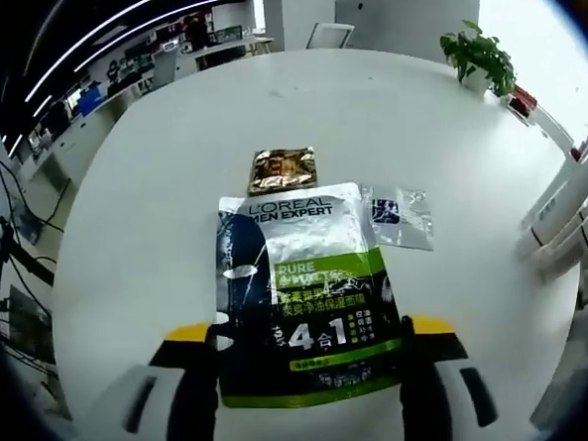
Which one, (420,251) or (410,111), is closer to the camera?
(420,251)

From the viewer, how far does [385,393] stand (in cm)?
8.4

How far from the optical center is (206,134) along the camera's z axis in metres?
0.265

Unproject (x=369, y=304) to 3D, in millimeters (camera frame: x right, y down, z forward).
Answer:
(48, 54, 119)

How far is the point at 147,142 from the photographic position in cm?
28.8

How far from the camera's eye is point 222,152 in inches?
9.07

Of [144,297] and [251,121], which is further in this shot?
[251,121]

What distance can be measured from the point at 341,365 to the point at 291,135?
0.237m

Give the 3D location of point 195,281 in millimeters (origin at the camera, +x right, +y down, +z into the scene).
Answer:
(-73, 45, 138)

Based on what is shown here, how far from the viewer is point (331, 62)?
512 mm

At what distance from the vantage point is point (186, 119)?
0.315m

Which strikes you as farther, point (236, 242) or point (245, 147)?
point (245, 147)

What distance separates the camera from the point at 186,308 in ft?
0.413

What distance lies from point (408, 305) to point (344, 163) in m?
0.146

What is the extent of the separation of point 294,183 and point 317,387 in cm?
16.2

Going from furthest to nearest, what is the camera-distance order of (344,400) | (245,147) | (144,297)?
(245,147) > (144,297) > (344,400)

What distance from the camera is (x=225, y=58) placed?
7.023ft

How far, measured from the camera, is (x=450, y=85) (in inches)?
18.93

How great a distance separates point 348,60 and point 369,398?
80.8 centimetres

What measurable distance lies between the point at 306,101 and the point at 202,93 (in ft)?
0.943

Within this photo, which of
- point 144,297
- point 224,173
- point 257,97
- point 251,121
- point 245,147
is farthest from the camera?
point 257,97

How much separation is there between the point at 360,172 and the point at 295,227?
8.8 centimetres

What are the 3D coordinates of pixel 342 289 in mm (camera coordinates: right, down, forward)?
(31, 45, 127)
